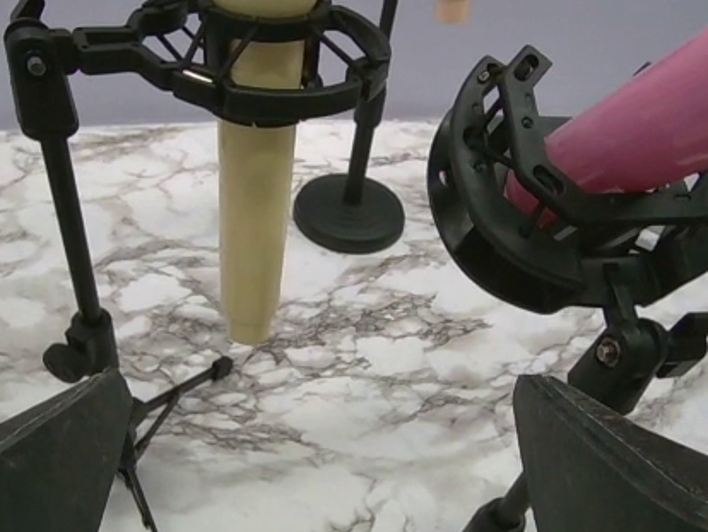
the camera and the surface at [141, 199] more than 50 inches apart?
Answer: No.
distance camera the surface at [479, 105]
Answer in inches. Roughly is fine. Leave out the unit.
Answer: 9
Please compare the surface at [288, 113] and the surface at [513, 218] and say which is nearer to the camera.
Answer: surface at [513, 218]
